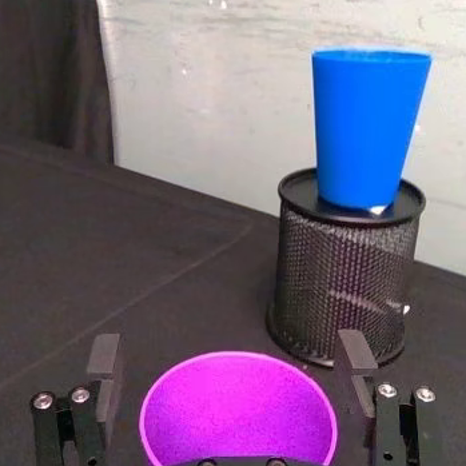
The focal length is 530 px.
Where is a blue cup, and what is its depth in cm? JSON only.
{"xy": [367, 91], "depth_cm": 26.7}
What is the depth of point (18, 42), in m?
0.917
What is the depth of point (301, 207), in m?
0.295
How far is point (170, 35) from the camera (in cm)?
93.2
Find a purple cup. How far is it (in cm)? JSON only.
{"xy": [222, 405], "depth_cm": 20.2}
